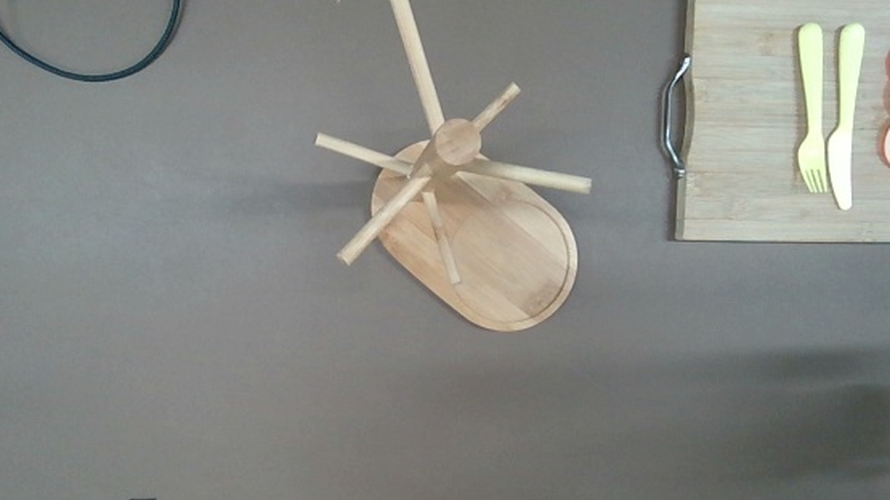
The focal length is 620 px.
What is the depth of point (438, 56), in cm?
59.5
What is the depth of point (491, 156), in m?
0.607
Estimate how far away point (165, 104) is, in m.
0.592
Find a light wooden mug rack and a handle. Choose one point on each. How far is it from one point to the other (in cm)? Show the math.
Light wooden mug rack: pixel (485, 241), depth ≈ 60.5 cm
Handle: pixel (810, 36), depth ≈ 58.3 cm
Offset across the image ≈ 36.1 cm
Depth offset = 60.5 - 58.3 = 2.2 cm
Straight-line distance = √(offset across the image² + depth offset²) = √(36.1² + 2.2²) = 36.2 cm
